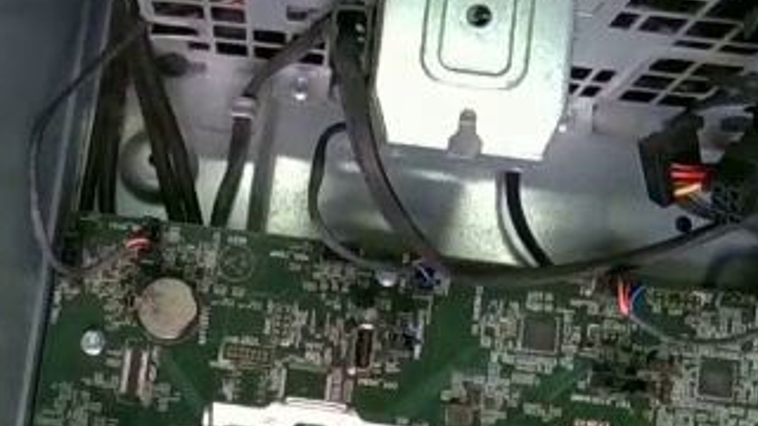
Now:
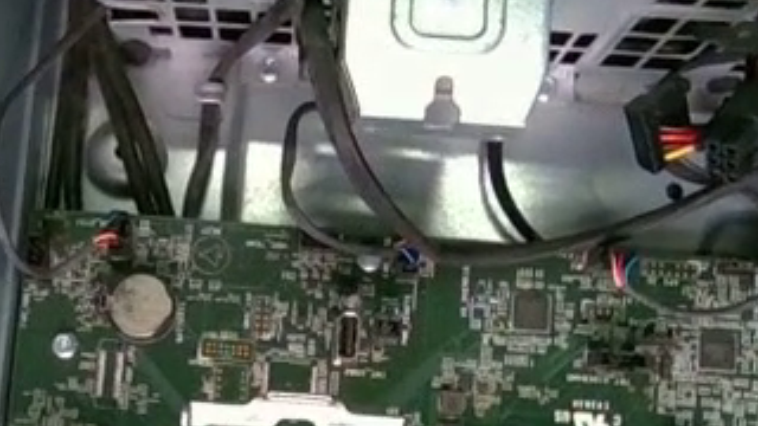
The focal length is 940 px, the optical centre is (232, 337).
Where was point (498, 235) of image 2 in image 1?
[512, 258]
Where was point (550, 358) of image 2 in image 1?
[556, 378]
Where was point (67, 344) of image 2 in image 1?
[95, 341]
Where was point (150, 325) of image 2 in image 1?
[175, 327]
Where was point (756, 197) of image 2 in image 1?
out of view
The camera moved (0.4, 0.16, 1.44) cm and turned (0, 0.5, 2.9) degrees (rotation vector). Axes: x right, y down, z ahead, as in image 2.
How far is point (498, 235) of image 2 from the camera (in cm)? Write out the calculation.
Match in image 1: (512, 258)
Lens distortion: small
With the camera's turn undone = (512, 258) rotated by (0, -0.5, -2.9) degrees = (499, 244)
Parallax in y = 244 - 235 = 9 px, too small to triangulate
Depth by eye: about 30.9 cm
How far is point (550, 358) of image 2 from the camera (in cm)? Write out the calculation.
Match in image 1: (556, 378)
Lens distortion: small
With the camera's turn undone = (556, 378) rotated by (0, -0.5, -2.9) degrees = (549, 362)
Parallax in y = 362 - 358 = 4 px, too small to triangulate
Depth by eye: about 29.3 cm
